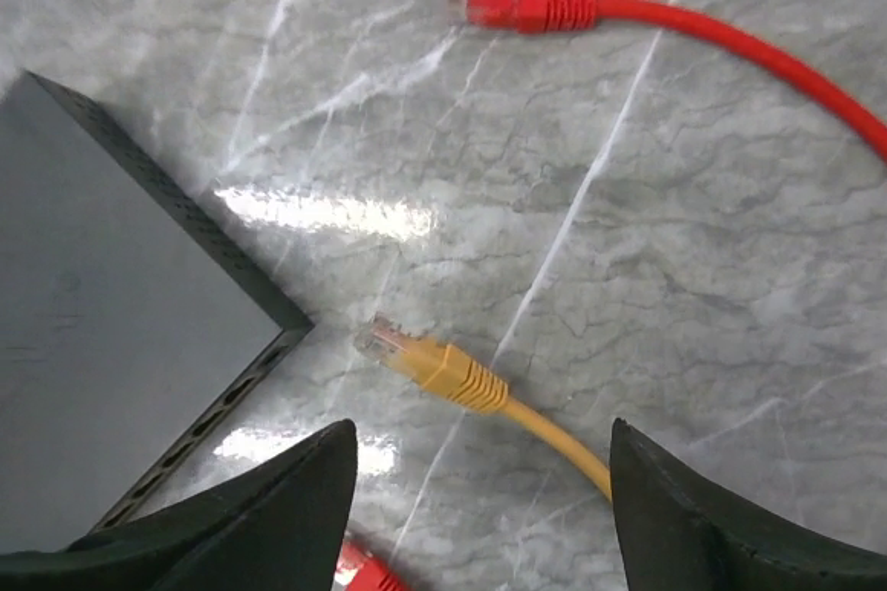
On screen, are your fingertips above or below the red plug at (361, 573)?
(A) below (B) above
(B) above
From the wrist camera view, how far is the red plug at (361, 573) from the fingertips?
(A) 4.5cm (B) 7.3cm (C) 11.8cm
(B) 7.3cm
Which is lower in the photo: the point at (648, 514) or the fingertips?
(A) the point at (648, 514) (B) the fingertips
(A) the point at (648, 514)
